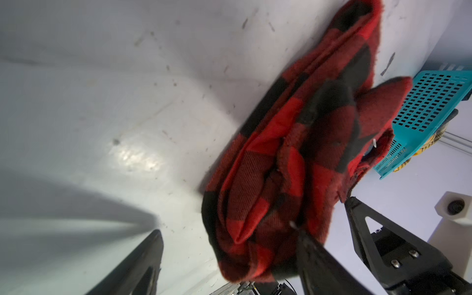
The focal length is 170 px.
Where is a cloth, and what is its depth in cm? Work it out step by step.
Position in the image: (292, 166)
Endpoints: (221, 271), (376, 53)
Apparent span = √((376 - 221)² + (271 - 53)²) = 267 px
Actual span ≈ 14.9 cm
Distance from the camera = focal length · actual span / apparent span = 170 · 14.9 / 267 = 9.5 cm
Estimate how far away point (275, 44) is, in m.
0.079
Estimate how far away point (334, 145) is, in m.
0.085
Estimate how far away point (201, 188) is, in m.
0.106
